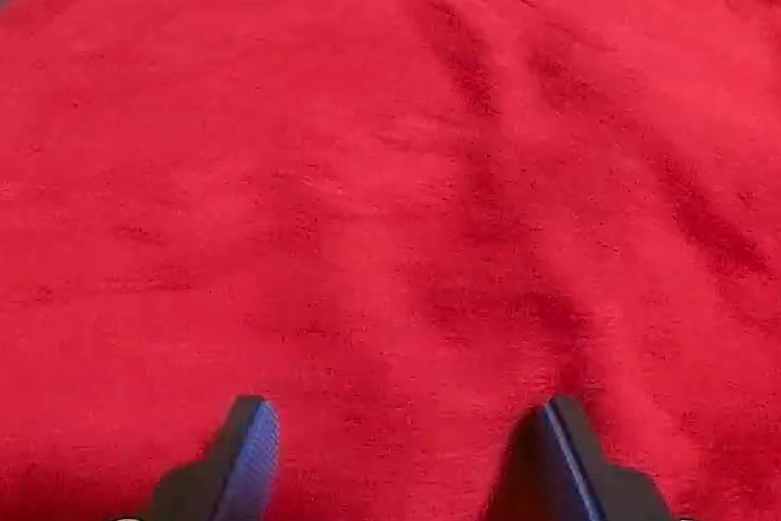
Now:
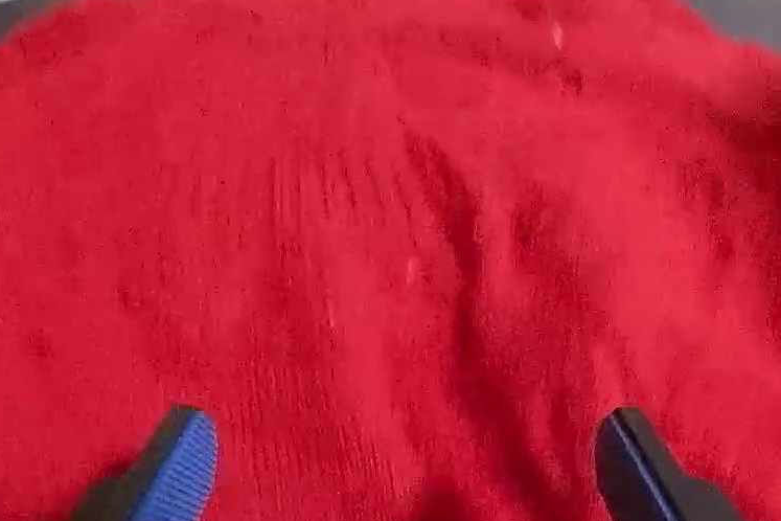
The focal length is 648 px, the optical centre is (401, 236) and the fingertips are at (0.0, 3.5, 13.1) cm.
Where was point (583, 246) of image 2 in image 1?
[612, 70]
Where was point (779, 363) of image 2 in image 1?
out of view
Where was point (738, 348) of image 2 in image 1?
out of view
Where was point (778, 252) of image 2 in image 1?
out of view
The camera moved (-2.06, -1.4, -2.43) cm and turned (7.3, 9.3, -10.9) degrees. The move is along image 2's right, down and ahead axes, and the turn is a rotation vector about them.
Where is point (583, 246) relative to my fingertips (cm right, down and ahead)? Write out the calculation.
In image 1: (612, 70)
Lens distortion: too large to triangulate
Depth ≈ 19.6 cm
Right of the camera ≈ 5.7 cm
Down from the camera ≈ 0.3 cm
Offset = (right, down, depth) − fingertips = (5.7, 0.3, 19.6) − (0.0, 3.5, 13.1) = (5.7, -3.2, 6.5) cm
Between the fingers? no
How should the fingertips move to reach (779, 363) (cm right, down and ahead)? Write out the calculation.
In image 1: out of view, so can't triangulate
Depth ≈ 18.1 cm
Right of the camera ≈ 12.2 cm
Down from the camera ≈ 4.1 cm
Offset = (right, down, depth) − fingertips = (12.2, 4.1, 18.1) − (0.0, 3.5, 13.1) = (12.2, 0.6, 5.0) cm
Between the fingers? no
